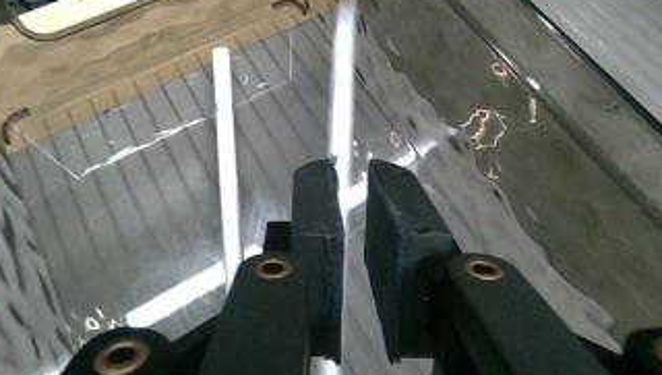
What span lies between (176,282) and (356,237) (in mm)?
70

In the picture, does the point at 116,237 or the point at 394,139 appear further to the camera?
the point at 394,139

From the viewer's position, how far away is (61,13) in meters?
0.164

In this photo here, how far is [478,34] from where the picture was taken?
0.453 feet

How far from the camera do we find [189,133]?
0.620ft

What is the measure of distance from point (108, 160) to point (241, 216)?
61 mm

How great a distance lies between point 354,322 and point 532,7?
0.118m

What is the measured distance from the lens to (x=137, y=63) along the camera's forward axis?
196 millimetres

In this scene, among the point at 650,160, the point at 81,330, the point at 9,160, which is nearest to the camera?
the point at 650,160

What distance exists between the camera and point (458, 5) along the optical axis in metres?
0.140

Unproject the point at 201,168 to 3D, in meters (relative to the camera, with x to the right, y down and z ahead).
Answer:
(-0.054, -0.008, 0.184)

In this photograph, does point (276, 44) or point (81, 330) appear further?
point (276, 44)

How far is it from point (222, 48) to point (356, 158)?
7.9cm

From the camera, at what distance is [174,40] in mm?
198

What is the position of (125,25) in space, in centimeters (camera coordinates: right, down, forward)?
(-8.6, -6.7, 18.1)

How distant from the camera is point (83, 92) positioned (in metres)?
0.190

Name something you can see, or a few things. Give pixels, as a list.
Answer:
- see-through grey plastic bin (534, 54)
- thin white plastic stick (344, 77)

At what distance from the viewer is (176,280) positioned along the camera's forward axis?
0.166m
